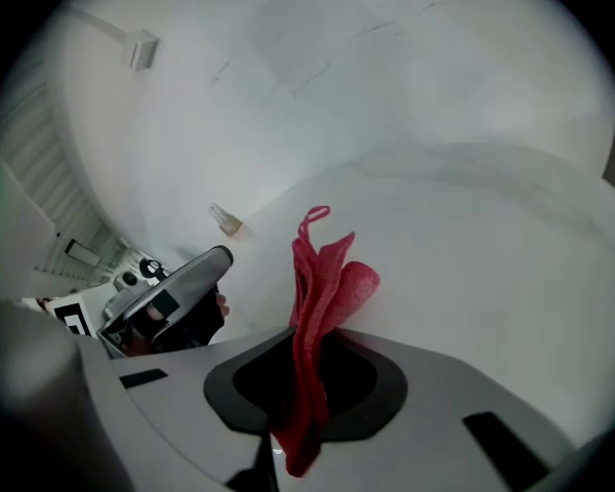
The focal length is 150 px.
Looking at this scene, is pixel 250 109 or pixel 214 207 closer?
pixel 250 109

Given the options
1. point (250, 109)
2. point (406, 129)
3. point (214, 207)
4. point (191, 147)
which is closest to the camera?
point (406, 129)

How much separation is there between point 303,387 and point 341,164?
1.253ft

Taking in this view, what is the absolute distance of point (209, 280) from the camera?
127 mm

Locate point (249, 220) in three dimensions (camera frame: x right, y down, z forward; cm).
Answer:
(-21.9, -9.5, 56.6)

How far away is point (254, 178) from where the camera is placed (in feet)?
1.382

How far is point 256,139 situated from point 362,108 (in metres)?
0.242

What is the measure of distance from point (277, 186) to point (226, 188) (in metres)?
0.197

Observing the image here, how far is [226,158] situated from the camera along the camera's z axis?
0.378 metres

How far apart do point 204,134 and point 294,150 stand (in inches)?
10.15

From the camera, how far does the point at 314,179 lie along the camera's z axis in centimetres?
38.1

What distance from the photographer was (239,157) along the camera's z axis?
37.0cm

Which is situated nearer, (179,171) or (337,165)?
(337,165)

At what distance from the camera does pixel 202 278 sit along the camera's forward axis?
0.401 ft

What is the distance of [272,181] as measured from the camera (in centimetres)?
41.9

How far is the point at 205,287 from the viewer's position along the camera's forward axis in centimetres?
12.3

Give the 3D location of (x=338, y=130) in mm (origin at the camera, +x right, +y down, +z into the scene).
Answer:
(61, -232, 267)
